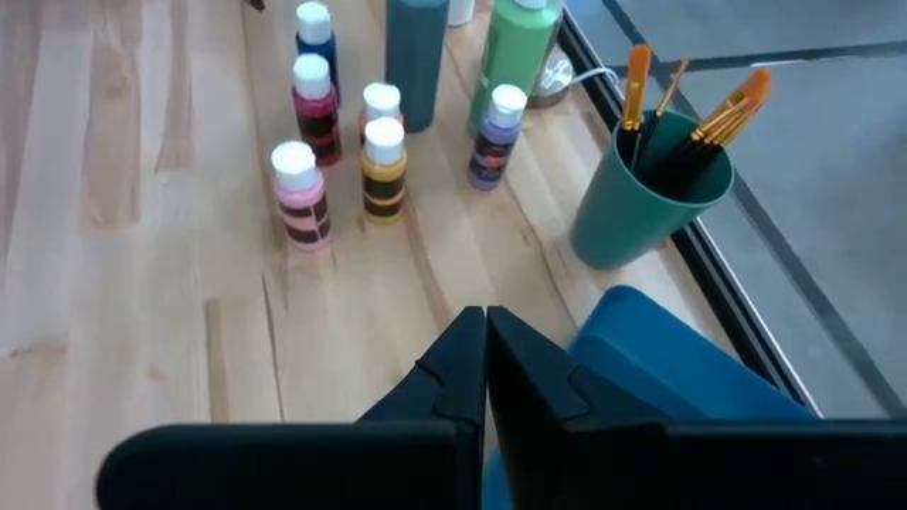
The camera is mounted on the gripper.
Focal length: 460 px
Measured from the camera, the white cap at column 386, row 128 is 0.318 m away.
For the white cap at column 386, row 128, the width is 0.024 m.
A gripper closing on the pink bottle at column 301, row 179 needs an opening of about 0.030 m.
Between the pink bottle at column 301, row 179 and the white cap at column 386, row 128, the distance is 0.068 m.
